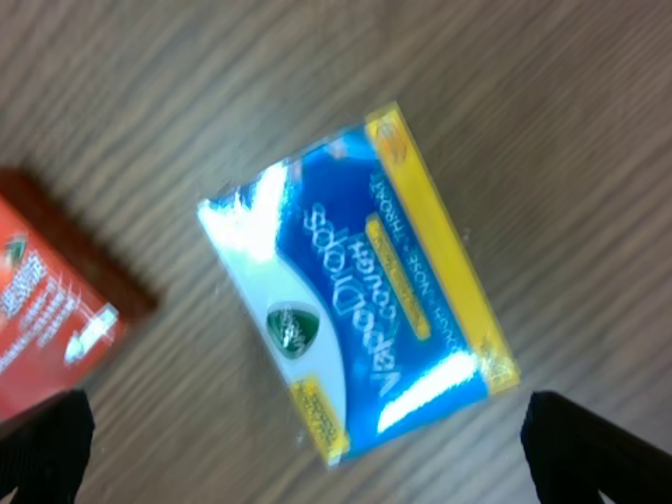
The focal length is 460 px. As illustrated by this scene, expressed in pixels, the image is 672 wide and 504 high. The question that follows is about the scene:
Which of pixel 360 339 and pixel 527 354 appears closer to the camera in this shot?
pixel 360 339

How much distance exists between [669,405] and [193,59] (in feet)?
0.821

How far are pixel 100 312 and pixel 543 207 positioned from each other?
181mm

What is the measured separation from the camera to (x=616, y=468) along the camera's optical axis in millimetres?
70

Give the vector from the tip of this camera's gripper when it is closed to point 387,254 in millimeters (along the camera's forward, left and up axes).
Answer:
(72, -26, 34)

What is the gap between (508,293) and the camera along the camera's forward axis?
19.8cm

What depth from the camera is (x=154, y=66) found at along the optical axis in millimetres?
181

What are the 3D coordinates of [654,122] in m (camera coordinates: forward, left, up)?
(0.188, -0.125, 0.051)

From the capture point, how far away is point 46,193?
0.618ft

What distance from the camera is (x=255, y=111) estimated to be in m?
0.185

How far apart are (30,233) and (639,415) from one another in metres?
0.262

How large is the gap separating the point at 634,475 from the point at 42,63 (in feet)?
0.749

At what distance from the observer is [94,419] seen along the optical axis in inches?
8.07

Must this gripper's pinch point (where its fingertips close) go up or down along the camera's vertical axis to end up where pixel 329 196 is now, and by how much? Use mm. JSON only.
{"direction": "up", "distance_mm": 54}

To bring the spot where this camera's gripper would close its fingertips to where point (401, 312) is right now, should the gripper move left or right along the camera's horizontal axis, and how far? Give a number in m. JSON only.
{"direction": "right", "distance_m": 0.031}

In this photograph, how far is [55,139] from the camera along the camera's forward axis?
18.5cm

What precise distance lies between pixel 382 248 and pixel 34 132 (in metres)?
0.156

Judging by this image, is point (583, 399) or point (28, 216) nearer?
point (28, 216)

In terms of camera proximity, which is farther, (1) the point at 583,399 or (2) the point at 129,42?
(1) the point at 583,399

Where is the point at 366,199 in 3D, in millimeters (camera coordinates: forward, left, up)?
(163, -10, 19)

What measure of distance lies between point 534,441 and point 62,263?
0.161 meters

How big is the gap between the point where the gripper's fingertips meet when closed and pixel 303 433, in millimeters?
123

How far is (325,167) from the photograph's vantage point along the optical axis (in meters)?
0.162

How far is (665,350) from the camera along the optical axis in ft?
0.666

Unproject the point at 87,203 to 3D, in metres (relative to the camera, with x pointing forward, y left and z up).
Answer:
(0.190, 0.108, 0.021)
